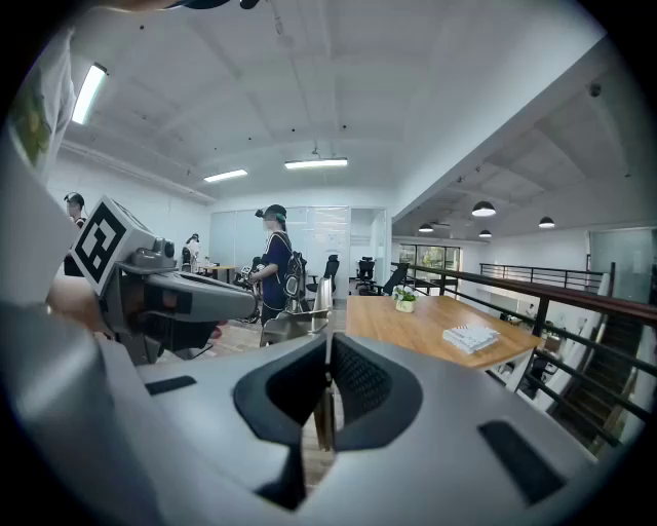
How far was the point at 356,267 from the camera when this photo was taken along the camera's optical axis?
4.880 meters

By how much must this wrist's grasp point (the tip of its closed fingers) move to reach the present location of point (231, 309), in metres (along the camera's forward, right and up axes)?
(0.020, -0.089, 0.005)

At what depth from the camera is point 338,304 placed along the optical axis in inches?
135.99

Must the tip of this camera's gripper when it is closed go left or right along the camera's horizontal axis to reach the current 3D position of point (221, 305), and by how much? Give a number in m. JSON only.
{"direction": "left", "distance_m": 0.094}

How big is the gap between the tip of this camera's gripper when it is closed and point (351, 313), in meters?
0.898

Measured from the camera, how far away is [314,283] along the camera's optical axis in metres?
3.532

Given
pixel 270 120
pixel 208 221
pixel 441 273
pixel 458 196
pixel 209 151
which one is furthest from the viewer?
pixel 208 221

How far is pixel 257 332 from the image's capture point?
6.512ft

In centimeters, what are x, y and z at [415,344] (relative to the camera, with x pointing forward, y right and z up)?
(56.9, 35.7, -37.0)

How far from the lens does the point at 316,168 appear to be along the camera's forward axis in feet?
11.936

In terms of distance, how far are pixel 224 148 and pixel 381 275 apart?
5318 millimetres

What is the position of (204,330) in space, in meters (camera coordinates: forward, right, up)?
(0.123, -0.131, -0.074)

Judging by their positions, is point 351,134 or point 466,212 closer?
point 351,134

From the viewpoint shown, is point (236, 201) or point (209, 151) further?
point (236, 201)

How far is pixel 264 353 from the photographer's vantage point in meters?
0.067

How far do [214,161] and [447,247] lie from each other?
28.172 feet

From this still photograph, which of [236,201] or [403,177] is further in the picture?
[236,201]

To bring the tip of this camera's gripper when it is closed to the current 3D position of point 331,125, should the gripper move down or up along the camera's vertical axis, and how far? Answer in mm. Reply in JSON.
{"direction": "up", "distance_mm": 2728}

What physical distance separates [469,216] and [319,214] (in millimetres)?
5412

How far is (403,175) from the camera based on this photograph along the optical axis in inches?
110.69

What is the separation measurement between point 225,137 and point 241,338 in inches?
164.56

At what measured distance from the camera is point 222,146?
2.823 meters

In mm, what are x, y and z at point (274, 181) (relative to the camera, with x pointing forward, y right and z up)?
(4037, -1675, 2248)

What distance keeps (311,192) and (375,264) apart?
2845mm

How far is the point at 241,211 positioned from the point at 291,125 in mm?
2736

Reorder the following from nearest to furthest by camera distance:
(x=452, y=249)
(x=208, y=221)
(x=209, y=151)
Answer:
(x=209, y=151), (x=208, y=221), (x=452, y=249)

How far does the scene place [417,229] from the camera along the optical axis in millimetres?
5629
